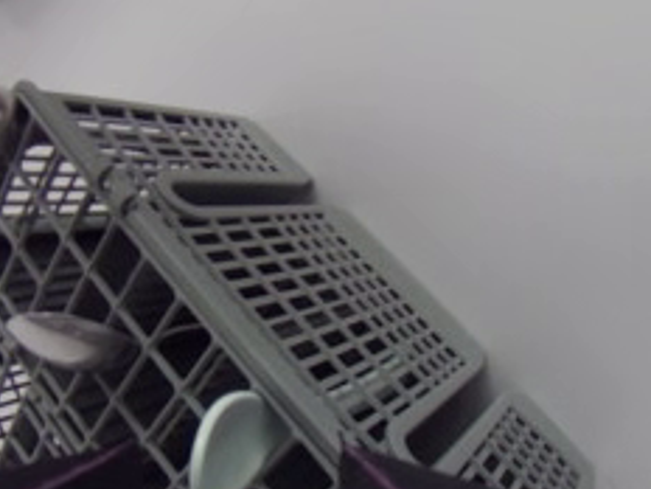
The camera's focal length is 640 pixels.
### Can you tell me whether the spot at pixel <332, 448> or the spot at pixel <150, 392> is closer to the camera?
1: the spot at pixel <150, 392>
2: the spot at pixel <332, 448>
2

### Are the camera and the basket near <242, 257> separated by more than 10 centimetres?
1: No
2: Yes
2

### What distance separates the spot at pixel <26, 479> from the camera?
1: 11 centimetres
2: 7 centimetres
2

